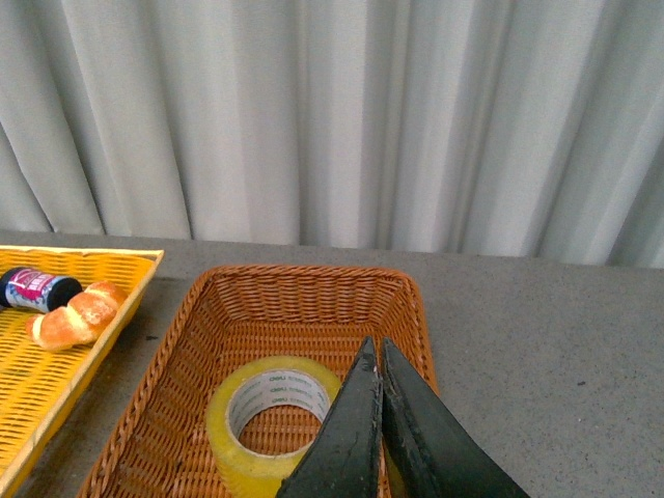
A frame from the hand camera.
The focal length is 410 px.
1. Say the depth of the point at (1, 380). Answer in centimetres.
40.7
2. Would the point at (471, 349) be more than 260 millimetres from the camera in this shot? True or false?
True
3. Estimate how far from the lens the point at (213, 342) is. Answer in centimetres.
43.2
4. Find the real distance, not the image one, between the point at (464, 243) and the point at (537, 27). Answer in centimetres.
31.1
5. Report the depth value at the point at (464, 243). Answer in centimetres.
66.5
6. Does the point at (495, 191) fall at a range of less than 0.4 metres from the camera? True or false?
False
